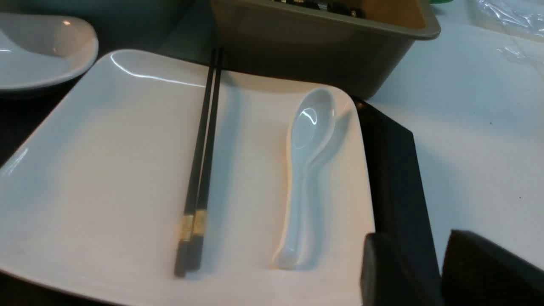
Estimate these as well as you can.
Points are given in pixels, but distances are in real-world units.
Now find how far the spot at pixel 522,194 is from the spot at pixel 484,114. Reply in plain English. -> As the crow flies, the spot at pixel 484,114 to the spot at pixel 522,194 is 0.118 m.
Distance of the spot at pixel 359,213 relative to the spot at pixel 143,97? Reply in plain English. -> Between the spot at pixel 143,97 and the spot at pixel 359,213, the distance is 0.209 m.
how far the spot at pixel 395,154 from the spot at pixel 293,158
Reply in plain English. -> From the spot at pixel 395,154 to the spot at pixel 293,158 it is 0.080 m.
